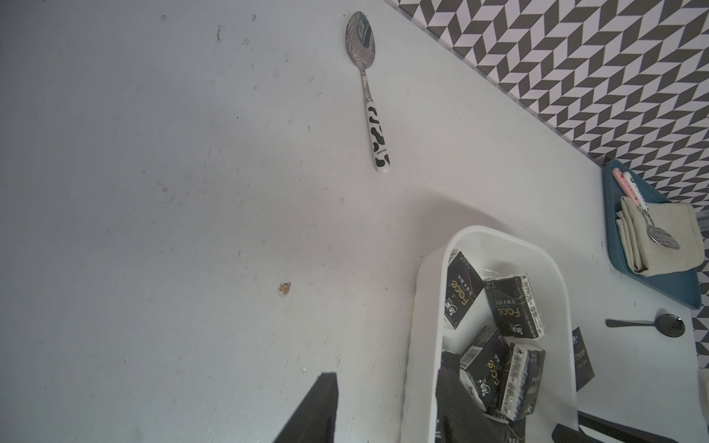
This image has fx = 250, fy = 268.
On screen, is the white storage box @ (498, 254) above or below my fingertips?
Above.

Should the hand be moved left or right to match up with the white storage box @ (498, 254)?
Right.

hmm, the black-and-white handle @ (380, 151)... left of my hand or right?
Right.

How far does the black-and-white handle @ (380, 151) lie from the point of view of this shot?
0.283 m.

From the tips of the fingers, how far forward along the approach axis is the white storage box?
0.180 m.

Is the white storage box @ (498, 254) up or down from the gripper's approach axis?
Down.

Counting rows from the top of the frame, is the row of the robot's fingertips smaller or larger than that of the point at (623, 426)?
Smaller.

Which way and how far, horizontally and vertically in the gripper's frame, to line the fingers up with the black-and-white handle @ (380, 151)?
0.016 m to the right / 0.034 m up.

